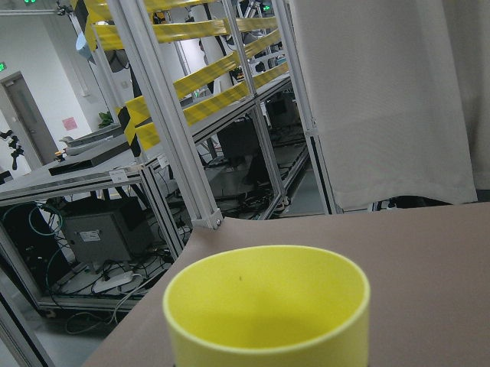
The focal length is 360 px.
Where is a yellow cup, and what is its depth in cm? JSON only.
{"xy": [264, 306], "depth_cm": 16.3}
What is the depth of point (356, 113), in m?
0.954
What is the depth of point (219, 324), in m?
0.155
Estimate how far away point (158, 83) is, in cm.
43.7
